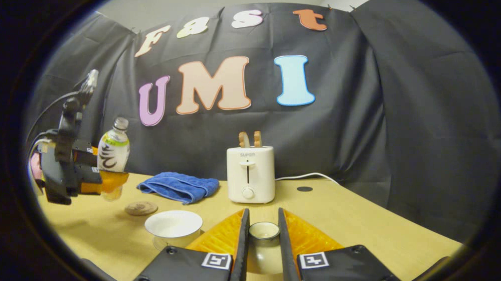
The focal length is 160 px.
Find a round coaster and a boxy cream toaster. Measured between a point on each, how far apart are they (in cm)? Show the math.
Round coaster: pixel (139, 208), depth ~ 28.0 cm
Boxy cream toaster: pixel (250, 160), depth ~ 39.9 cm
Offset across the image ~ 31.2 cm
Depth offset = 39.9 - 28.0 = 11.9 cm
Total distance = sqrt(offset across the image**2 + depth offset**2) = sqrt(31.2**2 + 11.9**2) = 33.4 cm
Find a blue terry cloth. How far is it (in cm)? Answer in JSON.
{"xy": [182, 187], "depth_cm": 41.8}
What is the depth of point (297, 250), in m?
0.074
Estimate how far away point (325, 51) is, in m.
0.642
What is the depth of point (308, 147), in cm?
65.3
